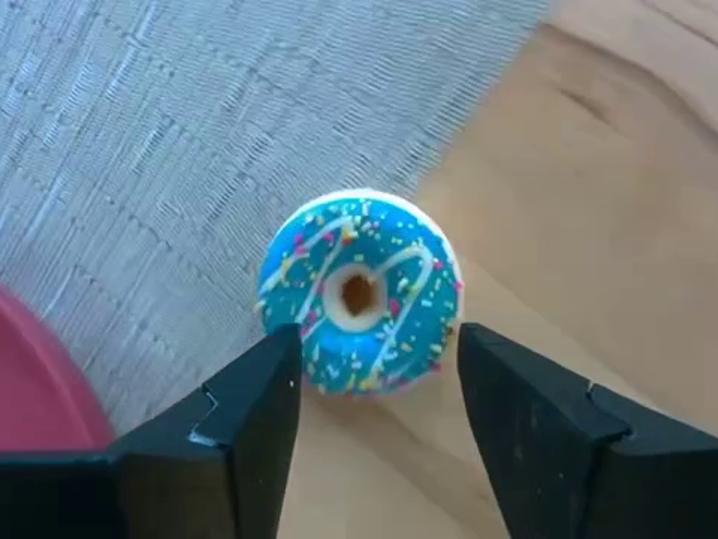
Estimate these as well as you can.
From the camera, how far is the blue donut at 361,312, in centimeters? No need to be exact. Around 11 centimeters
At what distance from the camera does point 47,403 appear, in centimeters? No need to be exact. Around 14 centimeters
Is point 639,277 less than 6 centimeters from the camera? No
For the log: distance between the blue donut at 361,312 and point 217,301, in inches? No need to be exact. Around 2 inches
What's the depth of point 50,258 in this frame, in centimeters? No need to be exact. Around 15 centimeters
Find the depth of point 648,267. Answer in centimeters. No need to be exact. Around 11 centimeters
